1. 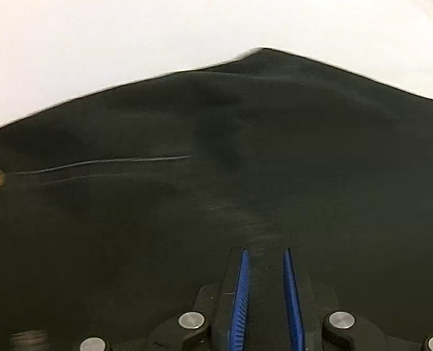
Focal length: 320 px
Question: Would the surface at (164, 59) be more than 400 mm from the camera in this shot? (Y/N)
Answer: N

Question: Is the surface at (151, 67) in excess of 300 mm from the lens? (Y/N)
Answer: N

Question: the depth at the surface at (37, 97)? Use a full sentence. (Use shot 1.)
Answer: The surface at (37, 97) lies at roughly 201 mm from the camera.

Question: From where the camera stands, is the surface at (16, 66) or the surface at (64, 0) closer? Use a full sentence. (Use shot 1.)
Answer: Weighing the surface at (16, 66) against the surface at (64, 0) for camera distance, the nearer is the surface at (16, 66).

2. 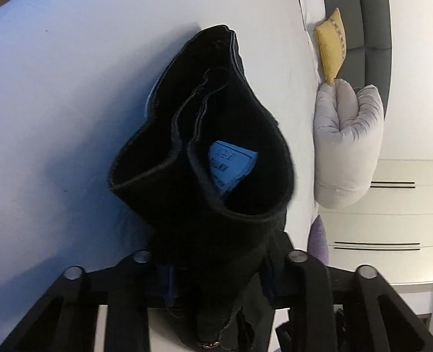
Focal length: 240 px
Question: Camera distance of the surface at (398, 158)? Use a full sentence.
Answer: In camera coordinates, the surface at (398, 158) has a depth of 1950 mm.

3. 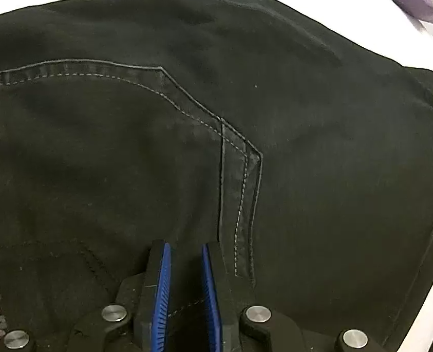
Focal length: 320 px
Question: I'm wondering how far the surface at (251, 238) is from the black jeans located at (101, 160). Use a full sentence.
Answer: The vector from the black jeans located at (101, 160) to the surface at (251, 238) has a length of 72 mm.

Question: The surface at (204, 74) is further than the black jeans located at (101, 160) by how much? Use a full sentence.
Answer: The surface at (204, 74) sits deeper in the scene than the black jeans located at (101, 160), by 42 mm.

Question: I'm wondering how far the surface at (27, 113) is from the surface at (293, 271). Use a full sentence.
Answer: In the real scene, the surface at (293, 271) and the surface at (27, 113) are separated by 135 mm, point to point.

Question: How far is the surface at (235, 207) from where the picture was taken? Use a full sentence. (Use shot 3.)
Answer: The surface at (235, 207) appears at a camera distance of 141 mm.

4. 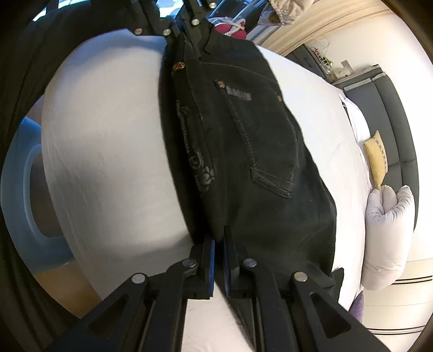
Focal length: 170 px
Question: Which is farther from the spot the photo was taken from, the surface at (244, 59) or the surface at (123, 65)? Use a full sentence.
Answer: Looking at the surface at (244, 59) and the surface at (123, 65), the one further back is the surface at (244, 59).

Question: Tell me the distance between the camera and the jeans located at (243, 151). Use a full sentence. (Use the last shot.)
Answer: From where the picture was taken, the jeans located at (243, 151) are about 174 mm away.

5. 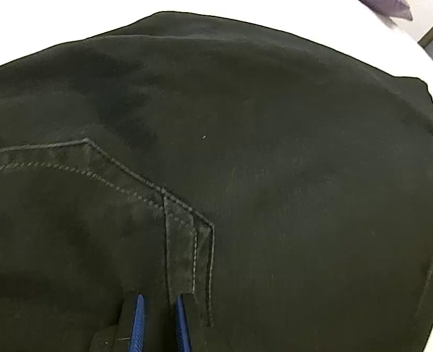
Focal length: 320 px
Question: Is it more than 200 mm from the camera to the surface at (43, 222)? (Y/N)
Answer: N

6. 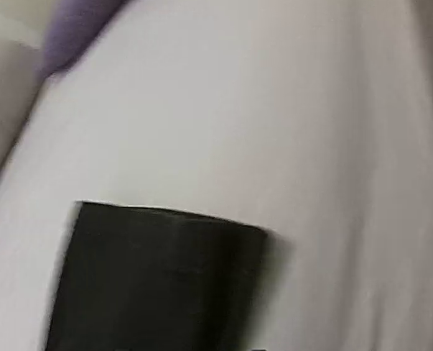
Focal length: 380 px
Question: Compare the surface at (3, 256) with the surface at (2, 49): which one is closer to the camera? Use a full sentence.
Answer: Comparing the surface at (3, 256) with the surface at (2, 49), the nearer to the camera is the surface at (3, 256).

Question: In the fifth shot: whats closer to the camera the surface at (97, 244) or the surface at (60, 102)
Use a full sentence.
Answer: Between the surface at (97, 244) and the surface at (60, 102), the one that comes first in depth is the surface at (97, 244).

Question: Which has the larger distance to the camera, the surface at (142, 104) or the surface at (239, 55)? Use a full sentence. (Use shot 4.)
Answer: Comparing how far the surface at (142, 104) and the surface at (239, 55) are from the camera, the farther is the surface at (239, 55).

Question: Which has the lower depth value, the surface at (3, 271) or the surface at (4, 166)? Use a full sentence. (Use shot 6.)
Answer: Measured from the camera, the closer of the surface at (3, 271) and the surface at (4, 166) is the surface at (3, 271).

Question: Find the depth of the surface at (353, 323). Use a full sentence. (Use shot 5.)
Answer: Looking through the camera, the surface at (353, 323) is about 151 mm away.

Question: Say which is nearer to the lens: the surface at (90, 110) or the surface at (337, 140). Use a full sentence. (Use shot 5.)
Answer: Weighing the surface at (90, 110) against the surface at (337, 140) for camera distance, the nearer is the surface at (90, 110).

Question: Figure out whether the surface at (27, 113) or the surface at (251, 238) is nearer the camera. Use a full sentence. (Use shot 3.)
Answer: Between the surface at (251, 238) and the surface at (27, 113), the lens is nearest to the surface at (27, 113).

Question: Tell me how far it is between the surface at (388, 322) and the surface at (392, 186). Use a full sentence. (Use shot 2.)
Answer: The direct distance between the surface at (388, 322) and the surface at (392, 186) works out to 2903 mm.

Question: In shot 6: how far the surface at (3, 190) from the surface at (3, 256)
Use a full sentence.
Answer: The real-world distance between the surface at (3, 190) and the surface at (3, 256) is approximately 274 mm.

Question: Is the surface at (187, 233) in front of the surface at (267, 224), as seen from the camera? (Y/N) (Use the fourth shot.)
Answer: Y

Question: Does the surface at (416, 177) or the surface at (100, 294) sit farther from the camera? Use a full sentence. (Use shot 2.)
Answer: Comparing the surface at (416, 177) with the surface at (100, 294), the object at greater depth is the surface at (416, 177).

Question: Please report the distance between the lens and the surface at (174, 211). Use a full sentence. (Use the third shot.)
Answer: The camera is separated from the surface at (174, 211) by 126 mm.

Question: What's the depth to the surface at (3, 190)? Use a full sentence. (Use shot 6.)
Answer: The camera is separated from the surface at (3, 190) by 775 mm.

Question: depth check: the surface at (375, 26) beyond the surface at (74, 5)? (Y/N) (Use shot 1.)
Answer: Y

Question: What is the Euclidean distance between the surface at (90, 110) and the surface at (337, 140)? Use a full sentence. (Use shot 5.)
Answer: In the real scene, the surface at (90, 110) and the surface at (337, 140) are separated by 153 mm, point to point.

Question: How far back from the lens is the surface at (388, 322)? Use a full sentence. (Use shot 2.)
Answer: From the lens, the surface at (388, 322) is about 48 mm away.

